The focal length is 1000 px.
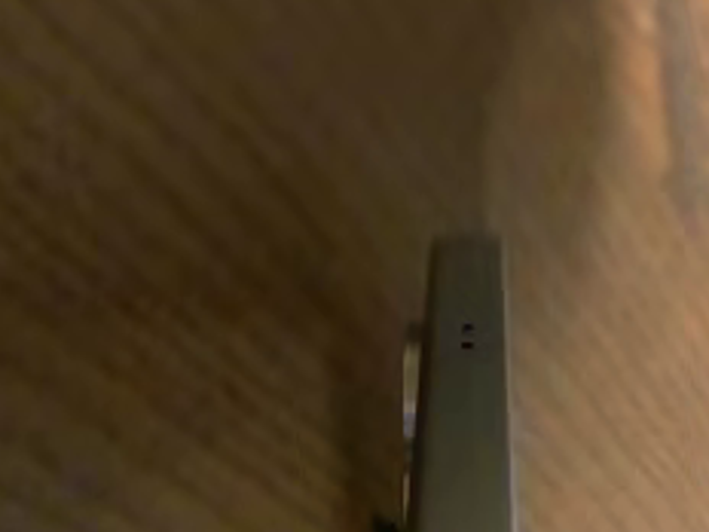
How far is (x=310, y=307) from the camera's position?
118mm

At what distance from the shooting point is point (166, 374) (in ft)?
0.36

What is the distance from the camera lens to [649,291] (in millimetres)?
152

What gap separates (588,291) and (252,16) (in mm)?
68

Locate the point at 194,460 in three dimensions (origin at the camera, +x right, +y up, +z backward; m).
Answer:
(-0.018, -0.022, -0.117)

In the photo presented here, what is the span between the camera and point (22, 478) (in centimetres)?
10.6

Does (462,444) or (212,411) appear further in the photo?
(212,411)

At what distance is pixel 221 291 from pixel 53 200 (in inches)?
0.83

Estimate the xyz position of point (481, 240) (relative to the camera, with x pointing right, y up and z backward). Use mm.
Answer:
(15, 3, -117)

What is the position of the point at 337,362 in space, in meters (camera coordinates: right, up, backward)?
(-0.002, -0.012, -0.123)

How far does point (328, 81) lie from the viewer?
0.11 metres

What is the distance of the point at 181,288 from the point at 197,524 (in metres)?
0.03

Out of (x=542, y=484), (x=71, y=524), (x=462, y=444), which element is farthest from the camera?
(x=542, y=484)

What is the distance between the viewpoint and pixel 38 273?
10.0 cm

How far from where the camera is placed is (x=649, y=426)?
0.539 ft

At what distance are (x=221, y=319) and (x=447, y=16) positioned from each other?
0.04 metres

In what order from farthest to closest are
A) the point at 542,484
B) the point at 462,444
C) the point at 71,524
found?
1. the point at 542,484
2. the point at 71,524
3. the point at 462,444

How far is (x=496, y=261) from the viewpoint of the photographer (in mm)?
114

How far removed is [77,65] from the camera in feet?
0.31

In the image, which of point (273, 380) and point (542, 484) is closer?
point (273, 380)

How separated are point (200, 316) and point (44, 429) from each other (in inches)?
0.75

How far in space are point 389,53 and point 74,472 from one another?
0.06 m
